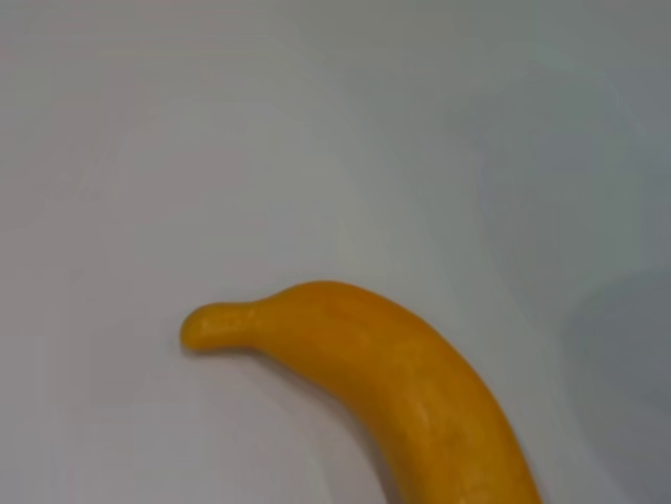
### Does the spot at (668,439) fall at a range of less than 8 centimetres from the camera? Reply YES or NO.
NO

